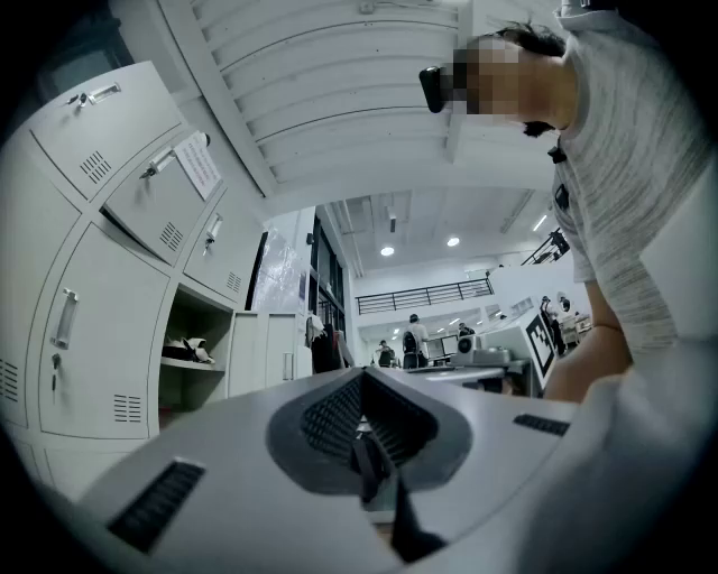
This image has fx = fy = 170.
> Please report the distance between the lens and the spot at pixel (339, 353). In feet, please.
7 ft
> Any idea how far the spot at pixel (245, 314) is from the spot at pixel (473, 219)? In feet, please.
18 ft
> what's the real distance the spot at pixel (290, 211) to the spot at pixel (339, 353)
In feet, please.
6 ft
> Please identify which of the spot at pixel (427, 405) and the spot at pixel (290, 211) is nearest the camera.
the spot at pixel (427, 405)
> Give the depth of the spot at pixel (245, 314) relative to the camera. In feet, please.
2 ft
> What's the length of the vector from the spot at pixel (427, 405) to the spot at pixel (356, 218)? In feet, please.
15 ft
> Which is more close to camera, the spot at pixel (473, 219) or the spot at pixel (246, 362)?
the spot at pixel (246, 362)
